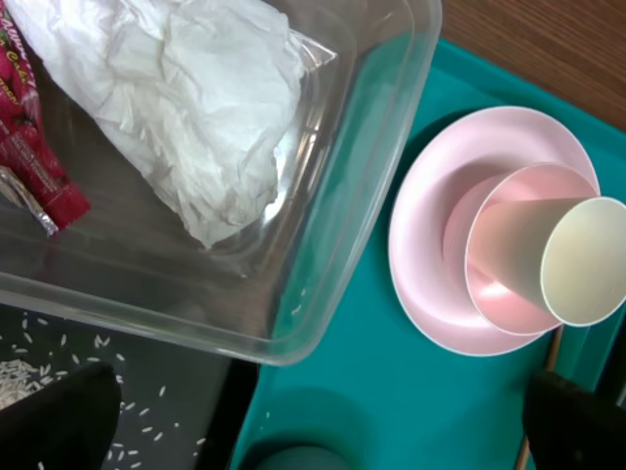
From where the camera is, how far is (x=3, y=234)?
0.24m

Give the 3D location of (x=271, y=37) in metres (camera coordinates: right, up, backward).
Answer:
(-0.023, 0.110, -0.235)

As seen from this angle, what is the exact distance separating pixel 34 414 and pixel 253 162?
0.20 m

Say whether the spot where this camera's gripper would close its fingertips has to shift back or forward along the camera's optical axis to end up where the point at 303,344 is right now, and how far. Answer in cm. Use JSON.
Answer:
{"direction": "forward", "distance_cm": 9.7}

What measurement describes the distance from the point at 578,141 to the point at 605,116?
2.52 inches

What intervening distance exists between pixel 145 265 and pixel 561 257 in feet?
0.81

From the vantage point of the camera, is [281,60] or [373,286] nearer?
[281,60]

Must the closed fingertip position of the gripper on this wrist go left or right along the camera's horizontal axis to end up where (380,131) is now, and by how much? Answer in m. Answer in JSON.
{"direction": "right", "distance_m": 0.030}

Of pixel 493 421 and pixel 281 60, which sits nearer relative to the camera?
pixel 281 60

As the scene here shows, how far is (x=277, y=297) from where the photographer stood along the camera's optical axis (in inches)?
11.37

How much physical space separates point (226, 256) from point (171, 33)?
0.433ft

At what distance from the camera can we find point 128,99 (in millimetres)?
214

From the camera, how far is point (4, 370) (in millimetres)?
255

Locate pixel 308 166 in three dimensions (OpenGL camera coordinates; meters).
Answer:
(-0.003, 0.045, -0.278)

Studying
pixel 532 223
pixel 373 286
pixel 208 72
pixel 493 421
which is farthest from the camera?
pixel 493 421

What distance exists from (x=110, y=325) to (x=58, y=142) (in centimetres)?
12.4

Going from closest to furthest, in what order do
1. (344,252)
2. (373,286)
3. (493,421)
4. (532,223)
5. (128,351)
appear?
(344,252)
(532,223)
(128,351)
(373,286)
(493,421)

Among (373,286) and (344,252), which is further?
(373,286)

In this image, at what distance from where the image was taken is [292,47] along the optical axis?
0.814 ft

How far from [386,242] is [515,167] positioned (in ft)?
0.39

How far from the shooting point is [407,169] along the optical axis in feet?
1.00

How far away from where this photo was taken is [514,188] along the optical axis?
30.0cm

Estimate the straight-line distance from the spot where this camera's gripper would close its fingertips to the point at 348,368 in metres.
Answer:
0.23

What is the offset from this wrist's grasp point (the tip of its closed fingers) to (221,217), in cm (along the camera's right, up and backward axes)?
(-5.3, 4.4, -14.5)

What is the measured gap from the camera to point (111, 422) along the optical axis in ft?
0.31

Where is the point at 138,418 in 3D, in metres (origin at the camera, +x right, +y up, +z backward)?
(-0.116, -0.122, -0.282)

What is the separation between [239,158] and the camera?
247 mm
